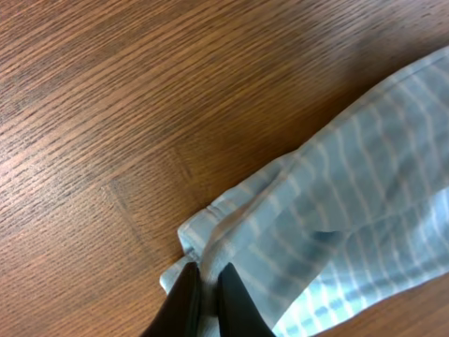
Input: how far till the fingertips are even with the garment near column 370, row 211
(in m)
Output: 0.065 meters
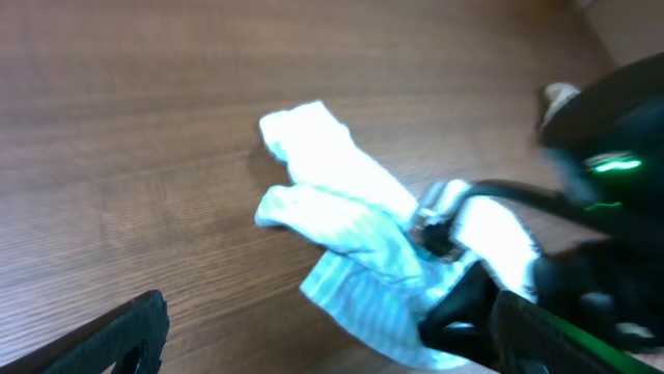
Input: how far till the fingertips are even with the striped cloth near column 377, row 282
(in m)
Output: 0.134 meters
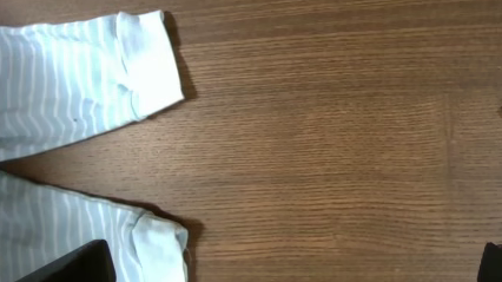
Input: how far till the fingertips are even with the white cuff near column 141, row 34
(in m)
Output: 0.199 meters
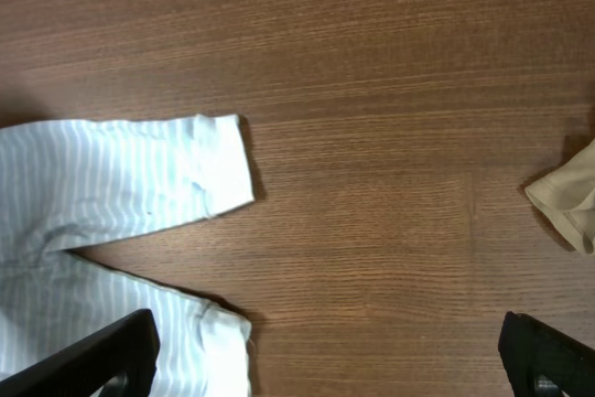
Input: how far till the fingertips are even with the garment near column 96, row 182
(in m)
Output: 0.188 meters
